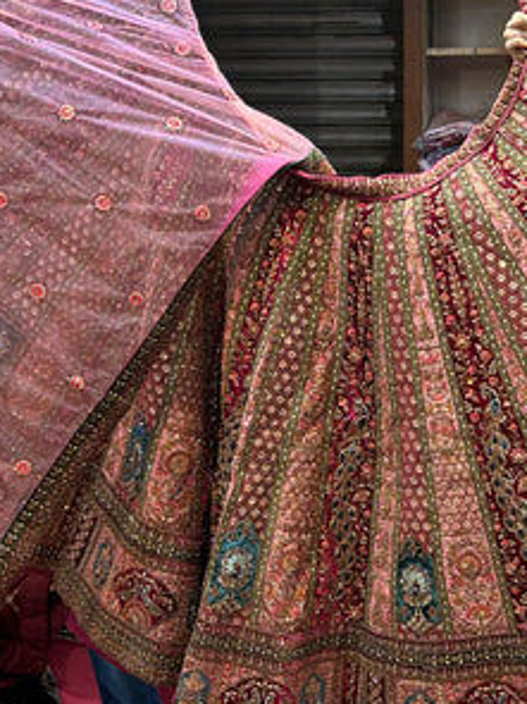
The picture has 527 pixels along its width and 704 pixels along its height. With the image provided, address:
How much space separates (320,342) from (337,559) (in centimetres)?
32

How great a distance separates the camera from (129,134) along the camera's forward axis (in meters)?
2.00

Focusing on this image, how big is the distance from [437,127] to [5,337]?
6.84 feet

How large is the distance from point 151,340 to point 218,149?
299mm

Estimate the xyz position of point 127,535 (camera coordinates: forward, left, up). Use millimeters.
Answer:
(2017, 205, -280)

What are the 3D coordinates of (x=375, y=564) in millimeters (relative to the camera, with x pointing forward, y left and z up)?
(1909, -164, -311)

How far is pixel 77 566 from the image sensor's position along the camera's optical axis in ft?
6.77

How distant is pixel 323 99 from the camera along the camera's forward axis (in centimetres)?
413

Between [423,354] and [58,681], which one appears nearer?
[423,354]

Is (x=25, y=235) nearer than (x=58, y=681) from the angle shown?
Yes

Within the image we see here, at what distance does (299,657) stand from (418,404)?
0.41 m

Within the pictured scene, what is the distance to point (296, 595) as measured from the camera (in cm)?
190

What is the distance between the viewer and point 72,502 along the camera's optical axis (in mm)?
2050

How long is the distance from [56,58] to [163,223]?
297 mm

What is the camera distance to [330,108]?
4126 millimetres

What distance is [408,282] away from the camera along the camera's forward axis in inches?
75.3

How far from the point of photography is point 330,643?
1941mm

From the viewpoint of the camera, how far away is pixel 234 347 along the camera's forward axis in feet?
6.45

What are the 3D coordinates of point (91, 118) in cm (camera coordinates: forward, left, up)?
(201, 25, 35)

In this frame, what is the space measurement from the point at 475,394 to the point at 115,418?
1.80 ft

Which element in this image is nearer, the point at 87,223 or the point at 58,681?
the point at 87,223
